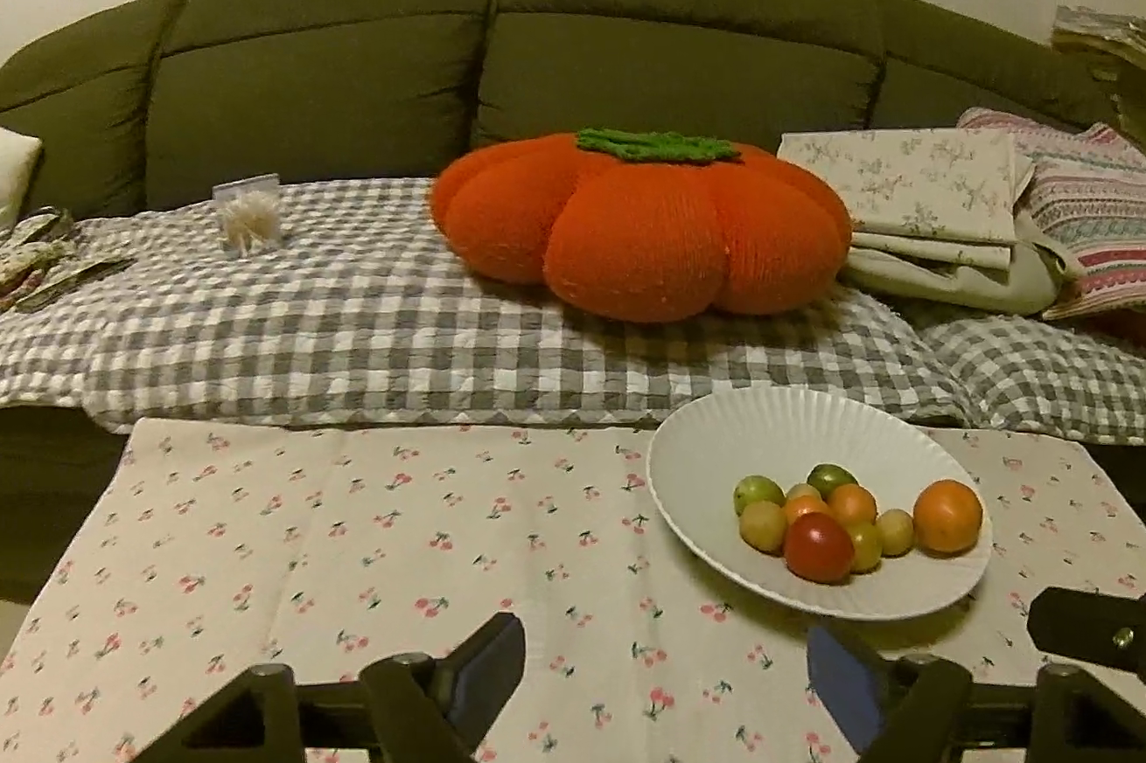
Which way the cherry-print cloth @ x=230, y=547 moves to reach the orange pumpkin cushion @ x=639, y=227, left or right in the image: right.
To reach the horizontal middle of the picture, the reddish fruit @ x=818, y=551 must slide left.
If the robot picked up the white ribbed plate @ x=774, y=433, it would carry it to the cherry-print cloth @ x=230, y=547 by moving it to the left in the frame.
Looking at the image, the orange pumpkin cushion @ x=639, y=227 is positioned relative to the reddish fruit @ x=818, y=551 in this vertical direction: up.
